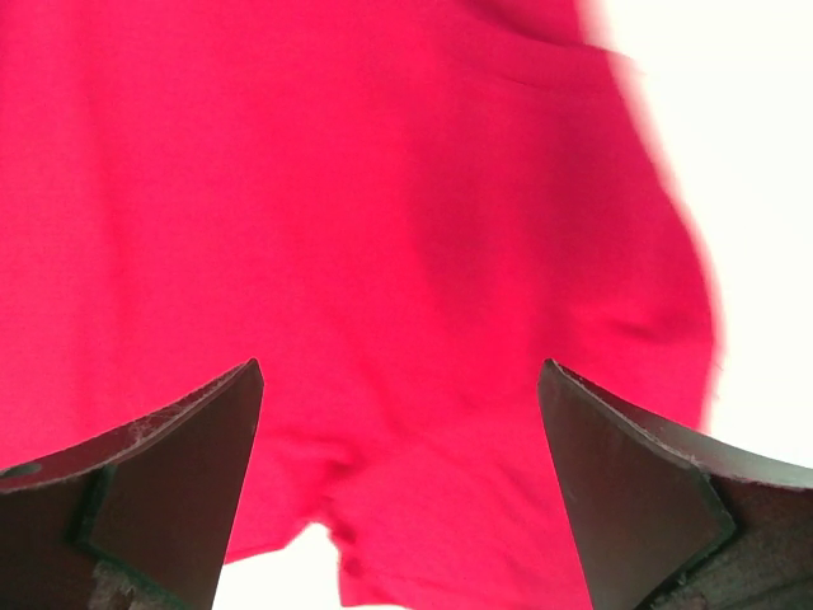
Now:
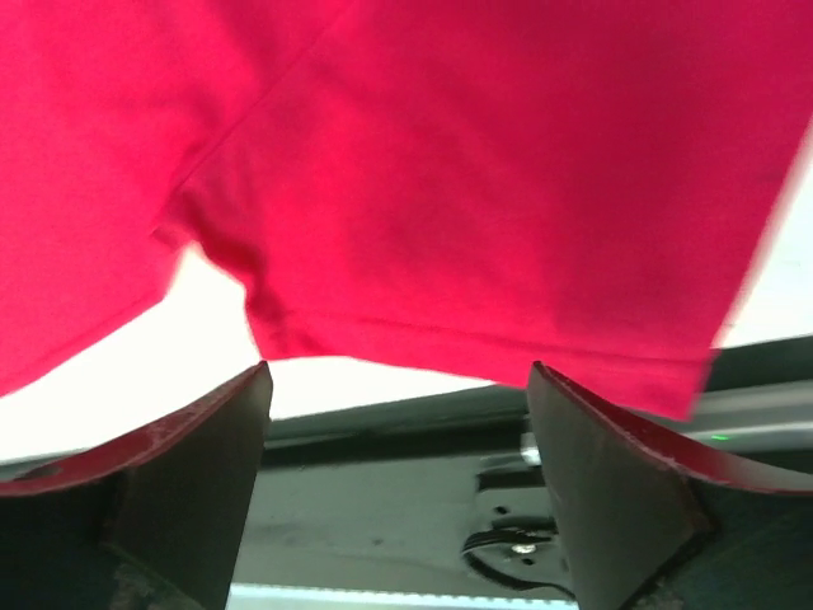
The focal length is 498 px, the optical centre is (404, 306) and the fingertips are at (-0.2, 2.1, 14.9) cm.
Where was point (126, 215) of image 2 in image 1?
[279, 494]
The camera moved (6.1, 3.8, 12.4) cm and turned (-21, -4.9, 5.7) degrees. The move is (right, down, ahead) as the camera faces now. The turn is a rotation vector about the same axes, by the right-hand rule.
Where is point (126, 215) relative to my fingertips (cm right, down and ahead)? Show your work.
Same point in image 1: (279, 494)
Lens distortion: small
With the camera's turn undone = (279, 494) rotated by (21, 4.9, -5.7) degrees = (339, 310)
Disparity in x = 339 - 126 = 213 px
Pixels from centre = 339 - 404 = -65 px
Depth = (focal length * move right - pixels from centre * move ahead) / disparity = (498 * 6.1 - (-65) * 12.4) / 213 = (3037.8 - (-806)) / 213 = 3843.8 / 213 = 18.0 cm
Right of the camera = (x - centre x) * depth / focal length = (126 - 404) * 18.0 / 498 = -10.0 cm
Down from the camera = (y - centre y) * depth / focal length = (215 - 306) * 18.0 / 498 = -3.3 cm
Offset = (right, down, depth) - fingertips = (-10.0, -3.3, 18.0) - (-0.2, 2.1, 14.9) = (-9.8, -5.4, 3.1) cm
Between the fingers? no
